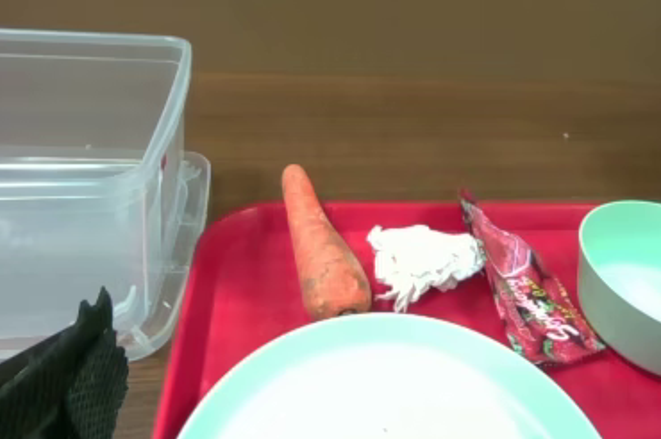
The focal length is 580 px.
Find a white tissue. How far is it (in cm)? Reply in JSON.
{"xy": [426, 257], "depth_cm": 33.8}
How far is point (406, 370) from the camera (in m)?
0.29
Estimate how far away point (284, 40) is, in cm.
60.3
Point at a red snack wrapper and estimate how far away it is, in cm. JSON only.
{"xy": [552, 338], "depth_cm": 32.4}
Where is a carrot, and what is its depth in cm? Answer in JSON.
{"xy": [331, 273], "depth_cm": 31.3}
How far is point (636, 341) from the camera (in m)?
0.30
